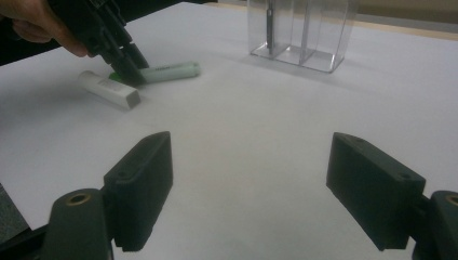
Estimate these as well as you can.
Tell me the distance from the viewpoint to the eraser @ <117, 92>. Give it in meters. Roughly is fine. 0.27 m
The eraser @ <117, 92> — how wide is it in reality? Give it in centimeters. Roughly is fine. 2 cm
